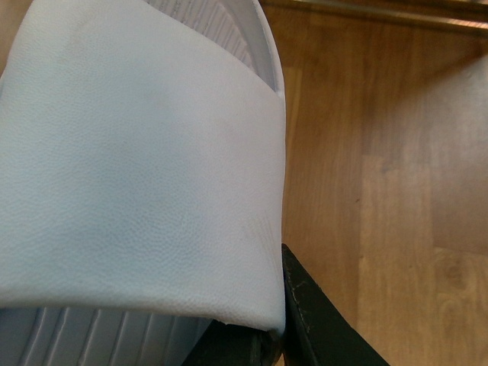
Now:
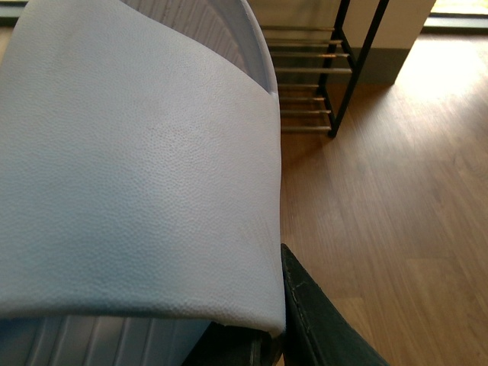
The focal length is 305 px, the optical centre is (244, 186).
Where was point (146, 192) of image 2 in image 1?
moved
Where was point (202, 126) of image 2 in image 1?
moved
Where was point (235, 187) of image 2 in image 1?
moved
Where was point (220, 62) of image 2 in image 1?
moved
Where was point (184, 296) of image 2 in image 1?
moved
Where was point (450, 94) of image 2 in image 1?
out of view
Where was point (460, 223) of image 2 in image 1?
out of view
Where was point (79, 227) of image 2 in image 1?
moved
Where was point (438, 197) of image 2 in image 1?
out of view
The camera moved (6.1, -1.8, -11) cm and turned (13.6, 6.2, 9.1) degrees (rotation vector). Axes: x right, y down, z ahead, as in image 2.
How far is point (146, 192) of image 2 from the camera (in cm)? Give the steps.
Match in image 1: it moved, so can't triangulate
Depth ~ 5.6 cm
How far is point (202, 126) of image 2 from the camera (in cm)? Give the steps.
Match in image 1: it moved, so can't triangulate
Depth ~ 6.6 cm
